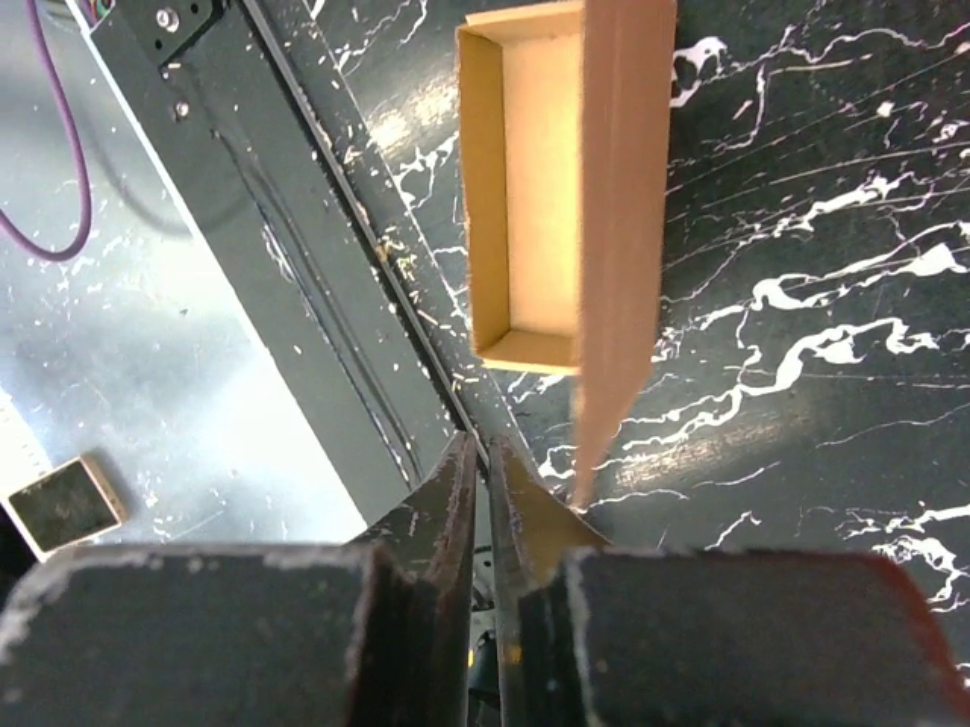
Query: How far must the end effector move forward until its tips are level with the box at (564, 82)? Measure in m.
Result: 0.251
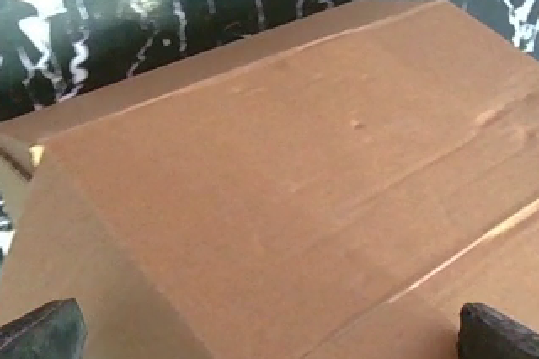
Query: How far must the end effector move forward until its tips are level with the box at (273, 216)? Measure in m.
Result: 0.026
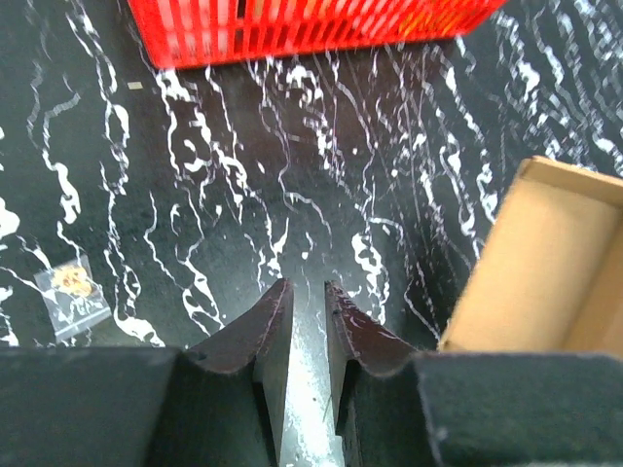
Query: How far must the end effector move forward until its tips are level with the basket at (187, 33)? Measure in m.
Result: 0.249
